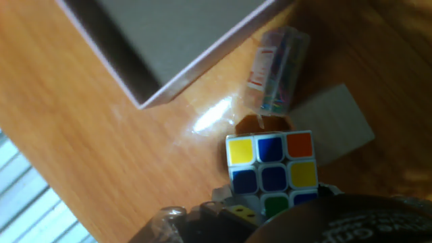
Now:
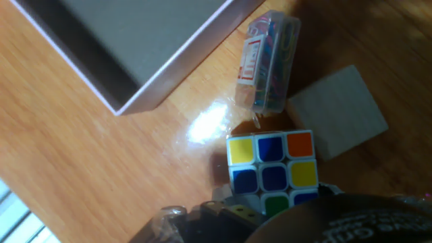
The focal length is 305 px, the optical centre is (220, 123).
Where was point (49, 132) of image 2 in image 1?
[70, 115]
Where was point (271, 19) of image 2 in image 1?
[284, 34]
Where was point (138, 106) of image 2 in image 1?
[158, 101]
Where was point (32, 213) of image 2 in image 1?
[51, 189]
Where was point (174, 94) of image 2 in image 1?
[188, 90]
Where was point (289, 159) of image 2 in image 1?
[288, 160]
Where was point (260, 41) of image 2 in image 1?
[273, 52]
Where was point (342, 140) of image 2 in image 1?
[336, 146]
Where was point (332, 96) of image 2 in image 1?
[331, 106]
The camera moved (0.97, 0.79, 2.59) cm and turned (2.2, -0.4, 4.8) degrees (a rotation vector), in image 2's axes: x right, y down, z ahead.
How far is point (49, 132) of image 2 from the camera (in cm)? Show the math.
In image 1: (70, 115)
Lens distortion: small
Without the rotation = (70, 115) rotated by (-2.2, 0.4, -4.8) degrees = (73, 139)
Disparity in x = 73 - 49 = 24 px
Pixels from centre = 73 - 220 = -147 px
Depth = (focal length * move right - pixels from centre * move ahead) / disparity = (305 * 0.97 - (-147) * 2.59) / 24 = (295.85 - (-380.73)) / 24 = 676.58 / 24 = 28.2 cm
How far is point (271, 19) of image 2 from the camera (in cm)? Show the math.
In image 1: (284, 34)
Lens distortion: small
Without the rotation = (284, 34) rotated by (-2.2, 0.4, -4.8) degrees = (278, 41)
Disparity in y = 41 - 19 = 22 px
Pixels from centre = 41 - 123 = -82 px
Depth = (focal length * move down - pixels from centre * move ahead) / disparity = (305 * 0.79 - (-82) * 2.59) / 22 = (240.95 - (-212.38)) / 22 = 453.33 / 22 = 20.6 cm
